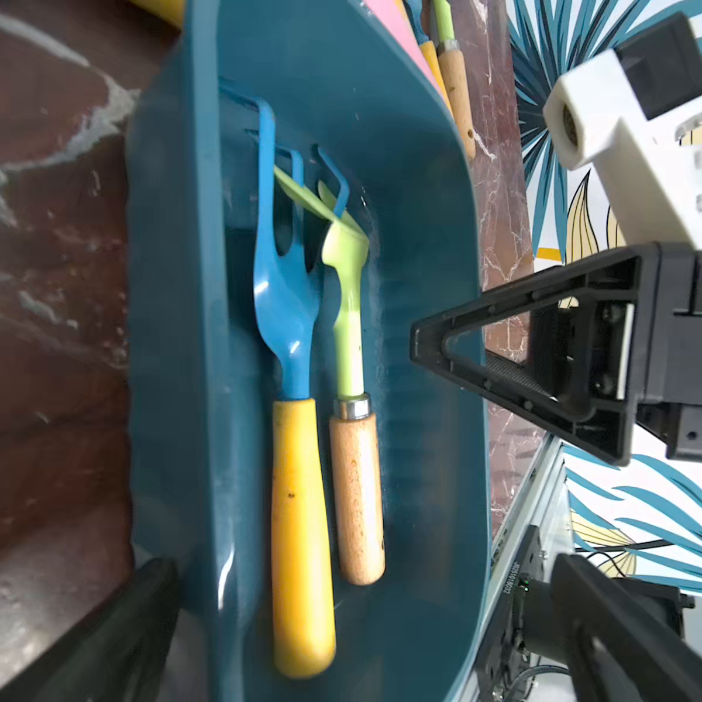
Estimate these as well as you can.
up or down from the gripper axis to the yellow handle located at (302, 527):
down
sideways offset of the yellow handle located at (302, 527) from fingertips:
2.5cm left
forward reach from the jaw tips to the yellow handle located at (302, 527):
4.7cm
